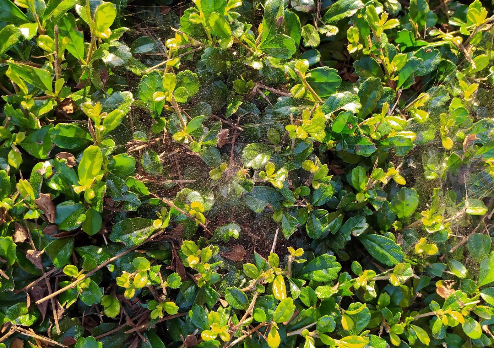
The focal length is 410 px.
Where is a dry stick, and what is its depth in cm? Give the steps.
Pixel: (96, 269)
Endpoints: (36, 304), (162, 231)
Span in the image = sqrt((162 - 36)**2 + (304 - 231)**2) = 146 px
Real span ~ 12.2 cm
Depth = focal length * real span / span in the image = 410 * 12.2 / 146 = 34.3 cm
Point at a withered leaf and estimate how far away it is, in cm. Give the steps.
Pixel: (39, 295)
Endpoints: (35, 284), (44, 319)
Span in the image = sqrt((44 - 35)**2 + (319 - 284)**2) = 36 px
Real span ~ 3.1 cm
Depth = focal length * real span / span in the image = 410 * 3.1 / 36 = 35.3 cm
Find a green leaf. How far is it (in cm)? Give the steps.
Pixel: (72, 35)
Endpoints: (61, 1), (79, 59)
Span in the image = sqrt((79 - 61)**2 + (59 - 1)**2) = 61 px
Real span ~ 5.3 cm
Depth = focal length * real span / span in the image = 410 * 5.3 / 61 = 35.6 cm
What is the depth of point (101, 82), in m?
0.37
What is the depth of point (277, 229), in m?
0.39
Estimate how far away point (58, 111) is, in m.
0.37
